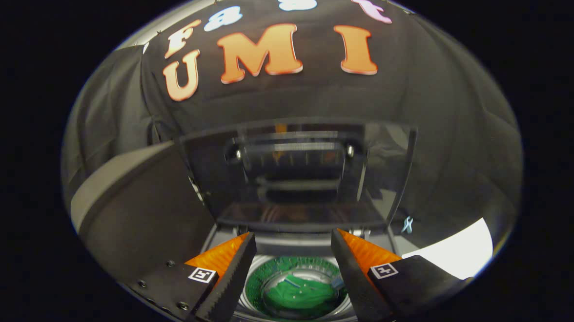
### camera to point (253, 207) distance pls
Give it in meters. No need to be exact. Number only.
0.27

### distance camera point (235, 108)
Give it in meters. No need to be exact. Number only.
0.71

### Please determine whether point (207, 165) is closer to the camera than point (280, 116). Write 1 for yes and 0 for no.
1

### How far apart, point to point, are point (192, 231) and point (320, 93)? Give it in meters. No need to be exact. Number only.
0.67

